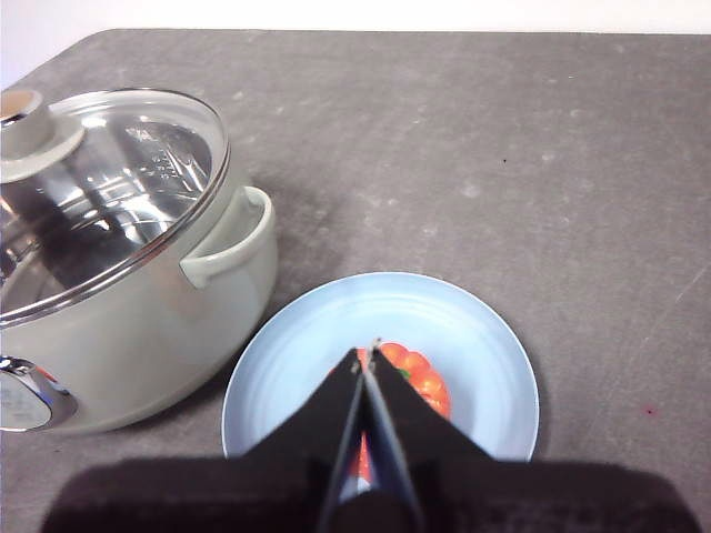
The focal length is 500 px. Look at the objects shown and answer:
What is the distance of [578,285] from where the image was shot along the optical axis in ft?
1.26

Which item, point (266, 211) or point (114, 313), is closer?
point (114, 313)

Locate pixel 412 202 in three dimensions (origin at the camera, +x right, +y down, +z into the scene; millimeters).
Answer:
(46, -60, 479)

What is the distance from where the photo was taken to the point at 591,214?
1.418 ft

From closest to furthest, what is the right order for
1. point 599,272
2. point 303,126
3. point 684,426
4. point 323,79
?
point 684,426 → point 599,272 → point 303,126 → point 323,79

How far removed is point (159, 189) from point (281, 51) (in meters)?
0.42

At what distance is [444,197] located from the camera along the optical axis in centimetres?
47.7

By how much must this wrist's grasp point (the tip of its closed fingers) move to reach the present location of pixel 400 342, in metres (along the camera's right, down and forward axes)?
(0.027, 0.032, 0.238)

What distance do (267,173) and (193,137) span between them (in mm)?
168

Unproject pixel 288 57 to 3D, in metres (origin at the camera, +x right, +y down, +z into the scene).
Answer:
(-0.112, -0.306, 0.739)

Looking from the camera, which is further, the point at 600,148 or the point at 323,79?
the point at 323,79

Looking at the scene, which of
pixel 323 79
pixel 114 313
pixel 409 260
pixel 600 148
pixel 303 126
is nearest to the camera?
pixel 114 313

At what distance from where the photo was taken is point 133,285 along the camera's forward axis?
273 millimetres

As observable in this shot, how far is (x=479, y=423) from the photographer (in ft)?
1.06

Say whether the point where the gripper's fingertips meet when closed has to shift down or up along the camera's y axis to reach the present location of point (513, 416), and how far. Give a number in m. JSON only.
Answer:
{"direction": "down", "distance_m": 0.070}

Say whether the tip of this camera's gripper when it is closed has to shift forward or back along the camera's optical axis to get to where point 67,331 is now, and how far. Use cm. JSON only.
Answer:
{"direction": "forward", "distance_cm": 12.9}

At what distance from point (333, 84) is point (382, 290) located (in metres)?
0.38

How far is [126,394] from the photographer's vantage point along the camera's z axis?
307 millimetres

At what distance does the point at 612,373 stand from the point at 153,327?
292mm

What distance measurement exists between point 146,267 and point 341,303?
0.16 m

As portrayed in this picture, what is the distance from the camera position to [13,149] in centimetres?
29.6

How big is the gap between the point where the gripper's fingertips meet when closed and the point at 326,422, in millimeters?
45

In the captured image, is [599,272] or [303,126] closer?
[599,272]

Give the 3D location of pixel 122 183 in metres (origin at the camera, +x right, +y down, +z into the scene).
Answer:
(-0.204, -0.069, 0.425)

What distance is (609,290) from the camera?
378 mm

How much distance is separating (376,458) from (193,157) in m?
0.34

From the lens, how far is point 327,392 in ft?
0.33
